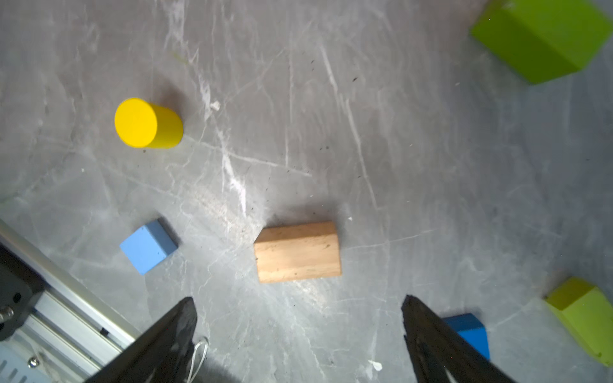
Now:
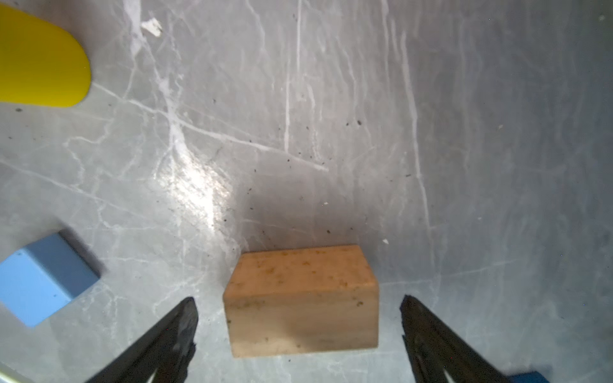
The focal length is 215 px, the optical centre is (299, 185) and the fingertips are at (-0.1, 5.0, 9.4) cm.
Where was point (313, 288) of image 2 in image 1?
[302, 238]
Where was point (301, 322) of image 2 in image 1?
[296, 258]
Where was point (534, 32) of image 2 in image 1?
[420, 94]
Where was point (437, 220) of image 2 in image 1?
[381, 203]
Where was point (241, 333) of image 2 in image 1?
[263, 266]
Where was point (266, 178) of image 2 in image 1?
[276, 182]
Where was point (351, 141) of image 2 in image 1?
[324, 158]
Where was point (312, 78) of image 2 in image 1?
[299, 125]
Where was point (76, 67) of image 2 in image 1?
[176, 127]
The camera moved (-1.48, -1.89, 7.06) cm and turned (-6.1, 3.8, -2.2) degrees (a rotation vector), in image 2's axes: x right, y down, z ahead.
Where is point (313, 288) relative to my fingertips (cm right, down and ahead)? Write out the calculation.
Match in image 1: (302, 238)
Lens distortion: small
Corrected for the turn = (302, 238) rotated by (6.1, -3.8, 2.2) degrees = (286, 214)
Parallax in y = 214 - 288 = -74 px
Pixels from centre = 214 - 185 = 29 px
Depth = (focal length * move down - pixels from centre * move ahead) / parallax = (215 * (-1.89) - 29 * 7.06) / (-74) = (-406.35 - 204.74) / (-74) = -611.09 / (-74) = 8.3 cm
Right of the camera ~ 0.5 cm
Down from the camera ~ 3.7 cm
Offset = (right, down, depth) - fingertips = (0.5, 3.7, 8.3) - (-0.1, 5.0, 9.4) = (0.6, -1.3, -1.1) cm
If I closed now, would that point be between the fingertips? maybe
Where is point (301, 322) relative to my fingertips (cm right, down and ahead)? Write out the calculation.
Match in image 1: (296, 258)
Lens distortion: small
Corrected for the turn = (296, 258) rotated by (6.1, -3.8, 2.2) degrees = (280, 233)
Parallax in y = 233 - 322 = -89 px
Pixels from centre = 233 - 185 = 48 px
Depth = (focal length * move down - pixels from centre * move ahead) / parallax = (215 * (-1.89) - 48 * 7.06) / (-89) = (-406.35 - 338.88) / (-89) = -745.23 / (-89) = 8.4 cm
Right of the camera ~ 0.1 cm
Down from the camera ~ 5.0 cm
Offset = (right, down, depth) - fingertips = (0.1, 5.0, 8.4) - (-0.1, 5.0, 9.4) = (0.2, 0.0, -1.0) cm
If I closed now, would that point be between the fingertips? yes
